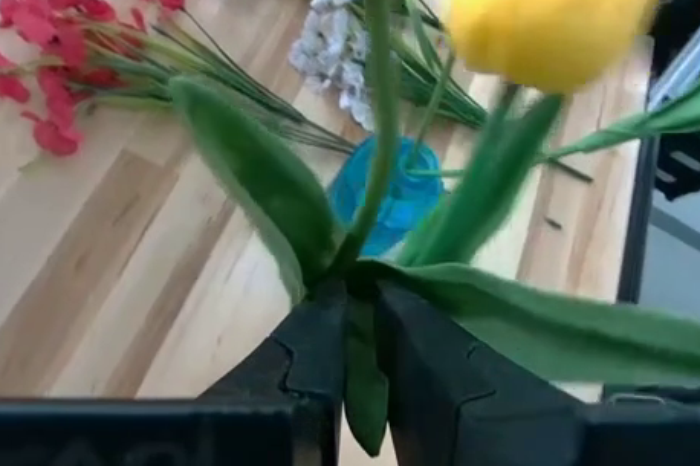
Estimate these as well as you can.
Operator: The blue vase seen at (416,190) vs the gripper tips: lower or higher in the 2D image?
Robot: Higher
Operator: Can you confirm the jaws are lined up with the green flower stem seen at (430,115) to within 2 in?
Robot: No
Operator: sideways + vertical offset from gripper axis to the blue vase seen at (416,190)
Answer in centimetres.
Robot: Right: 4.6 cm / down: 2.9 cm
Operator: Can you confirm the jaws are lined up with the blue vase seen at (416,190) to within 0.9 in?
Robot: No
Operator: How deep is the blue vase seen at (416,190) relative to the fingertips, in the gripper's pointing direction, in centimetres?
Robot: 18.3 cm
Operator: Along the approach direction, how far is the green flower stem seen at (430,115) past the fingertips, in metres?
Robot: 0.314 m
